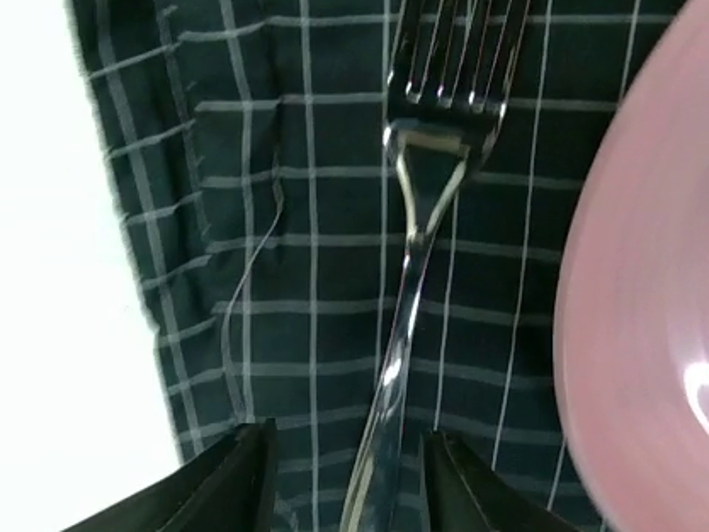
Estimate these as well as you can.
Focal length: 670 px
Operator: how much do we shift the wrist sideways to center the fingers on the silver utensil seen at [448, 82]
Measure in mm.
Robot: 22 millimeters right
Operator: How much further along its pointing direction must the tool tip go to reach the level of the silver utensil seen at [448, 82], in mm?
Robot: approx. 53 millimeters
